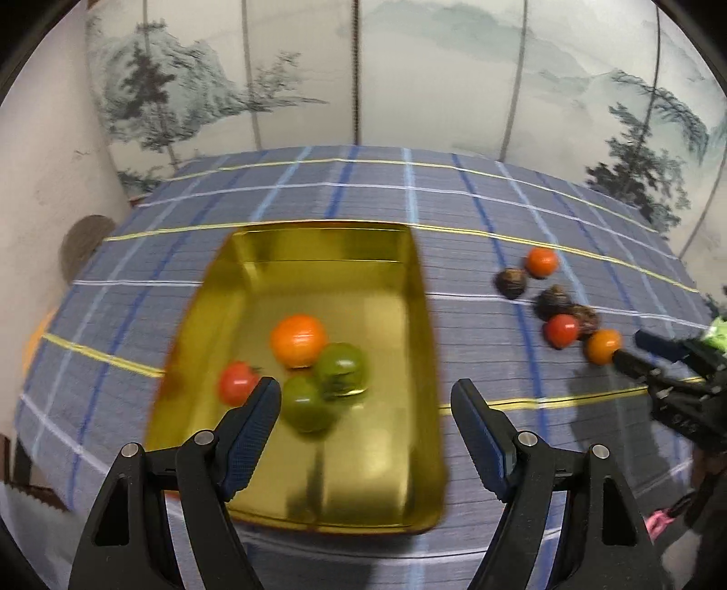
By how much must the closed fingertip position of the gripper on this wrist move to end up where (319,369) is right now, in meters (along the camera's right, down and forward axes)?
(-0.029, 0.006, 0.048)

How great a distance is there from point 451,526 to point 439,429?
7.8 centimetres

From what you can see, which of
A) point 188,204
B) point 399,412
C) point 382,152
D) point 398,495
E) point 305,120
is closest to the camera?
point 398,495

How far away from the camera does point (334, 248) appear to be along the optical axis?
10.60 inches

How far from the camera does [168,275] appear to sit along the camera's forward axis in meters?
0.28

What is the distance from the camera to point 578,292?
0.859 ft

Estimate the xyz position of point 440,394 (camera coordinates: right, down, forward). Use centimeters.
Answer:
(4.2, 4.8, 14.5)

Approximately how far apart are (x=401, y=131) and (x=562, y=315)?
79.1cm

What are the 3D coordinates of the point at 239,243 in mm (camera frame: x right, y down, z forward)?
(-122, -63, 249)

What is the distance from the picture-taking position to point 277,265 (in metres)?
0.28

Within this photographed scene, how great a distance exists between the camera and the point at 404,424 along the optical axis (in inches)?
7.11

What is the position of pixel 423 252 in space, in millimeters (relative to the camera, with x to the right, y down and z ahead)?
(65, -60, 295)

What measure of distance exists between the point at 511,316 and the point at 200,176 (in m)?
0.61

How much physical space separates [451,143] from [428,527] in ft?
3.15

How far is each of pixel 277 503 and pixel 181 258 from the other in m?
0.30

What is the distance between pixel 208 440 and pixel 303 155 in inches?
21.77

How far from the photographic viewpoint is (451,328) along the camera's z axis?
23.2cm

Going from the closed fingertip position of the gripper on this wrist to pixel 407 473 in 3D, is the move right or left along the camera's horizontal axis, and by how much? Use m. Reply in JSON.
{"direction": "right", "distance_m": 0.028}

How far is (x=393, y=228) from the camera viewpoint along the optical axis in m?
0.25

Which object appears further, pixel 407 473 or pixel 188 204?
pixel 188 204

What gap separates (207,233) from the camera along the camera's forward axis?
12.84 inches

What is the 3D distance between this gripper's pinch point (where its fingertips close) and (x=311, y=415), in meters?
0.05

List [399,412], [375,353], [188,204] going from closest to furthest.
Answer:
[399,412] → [375,353] → [188,204]

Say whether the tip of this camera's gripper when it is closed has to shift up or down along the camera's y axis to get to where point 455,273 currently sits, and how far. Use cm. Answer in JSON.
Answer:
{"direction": "up", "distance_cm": 7.0}

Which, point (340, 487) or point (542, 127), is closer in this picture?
point (340, 487)

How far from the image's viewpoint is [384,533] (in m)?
0.10

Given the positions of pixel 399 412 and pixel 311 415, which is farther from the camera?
pixel 399 412
